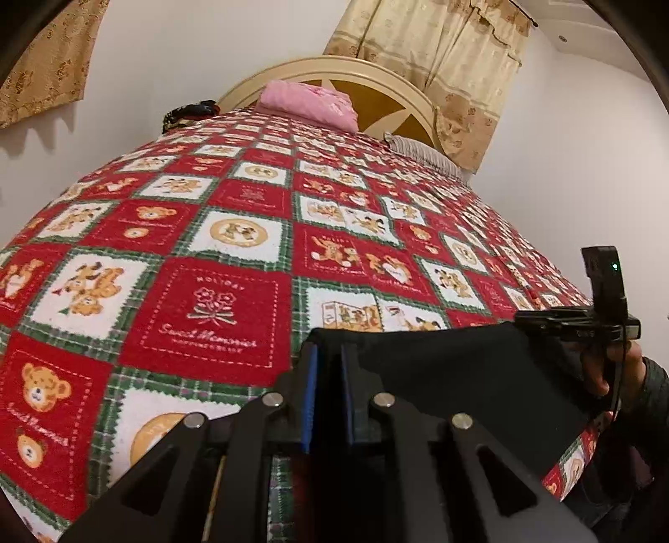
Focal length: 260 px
more distant: the spot at x=214, y=214 or the spot at x=134, y=325: spot at x=214, y=214
depth of the spot at x=343, y=212 (m): 0.335
larger camera distance the spot at x=359, y=70 or the spot at x=166, y=383: spot at x=359, y=70
the spot at x=507, y=253 distance to camera (m): 0.512
real distance the spot at x=359, y=70 to the spot at x=166, y=383 (m): 1.852
measured depth of the spot at x=390, y=141 (m): 1.427
distance between the spot at x=343, y=212 and the spot at x=390, y=141 (m): 1.423
